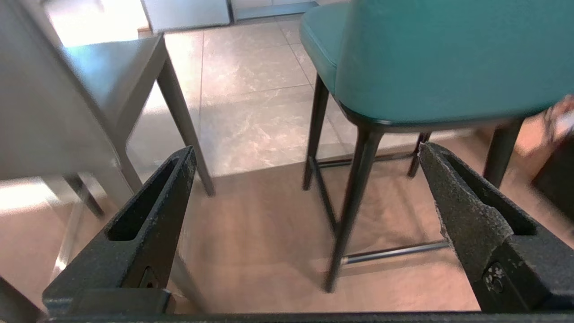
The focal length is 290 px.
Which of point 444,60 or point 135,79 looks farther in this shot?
point 135,79

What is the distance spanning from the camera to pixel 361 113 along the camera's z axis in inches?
16.81

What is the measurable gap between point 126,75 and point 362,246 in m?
0.757

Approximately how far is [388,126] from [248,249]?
626 mm

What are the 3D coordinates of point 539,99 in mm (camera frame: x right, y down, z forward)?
(365, -91, 415)

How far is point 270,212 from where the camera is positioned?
984 millimetres

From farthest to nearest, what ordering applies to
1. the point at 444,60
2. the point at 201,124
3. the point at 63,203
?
1. the point at 201,124
2. the point at 63,203
3. the point at 444,60

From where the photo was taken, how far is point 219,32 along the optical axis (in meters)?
2.142

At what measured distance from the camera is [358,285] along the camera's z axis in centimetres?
80.1

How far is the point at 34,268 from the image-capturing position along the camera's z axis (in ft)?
2.825

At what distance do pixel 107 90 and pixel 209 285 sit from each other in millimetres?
592

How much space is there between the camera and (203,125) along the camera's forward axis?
134.7 centimetres

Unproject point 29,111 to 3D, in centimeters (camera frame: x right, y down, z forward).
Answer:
(-28.1, -5.5, 30.8)

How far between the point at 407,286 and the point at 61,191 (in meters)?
1.237

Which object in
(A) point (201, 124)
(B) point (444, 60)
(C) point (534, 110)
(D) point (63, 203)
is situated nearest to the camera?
(B) point (444, 60)

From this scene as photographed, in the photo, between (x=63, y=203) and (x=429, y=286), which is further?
(x=63, y=203)

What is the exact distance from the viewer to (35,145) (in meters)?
0.337

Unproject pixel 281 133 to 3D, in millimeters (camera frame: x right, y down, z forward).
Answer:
(-35, -125, 1281)

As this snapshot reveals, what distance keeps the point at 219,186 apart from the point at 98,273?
41.04 inches

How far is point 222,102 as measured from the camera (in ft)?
4.858

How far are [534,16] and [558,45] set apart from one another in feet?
0.232

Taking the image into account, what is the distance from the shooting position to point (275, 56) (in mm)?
1811

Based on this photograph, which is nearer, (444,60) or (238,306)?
(444,60)
